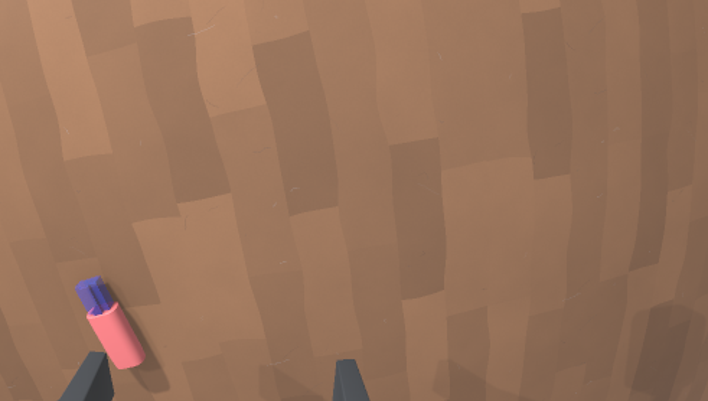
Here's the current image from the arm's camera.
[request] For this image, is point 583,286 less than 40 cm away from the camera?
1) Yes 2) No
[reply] 1
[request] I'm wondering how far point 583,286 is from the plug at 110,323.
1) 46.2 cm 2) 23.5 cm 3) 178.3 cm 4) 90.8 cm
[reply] 2
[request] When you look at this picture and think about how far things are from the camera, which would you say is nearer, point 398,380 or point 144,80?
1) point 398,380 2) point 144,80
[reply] 2
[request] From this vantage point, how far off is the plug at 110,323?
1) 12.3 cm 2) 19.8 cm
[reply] 2
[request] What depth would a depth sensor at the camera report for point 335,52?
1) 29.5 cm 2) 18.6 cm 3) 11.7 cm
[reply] 2
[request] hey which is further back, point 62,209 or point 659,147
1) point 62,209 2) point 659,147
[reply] 2
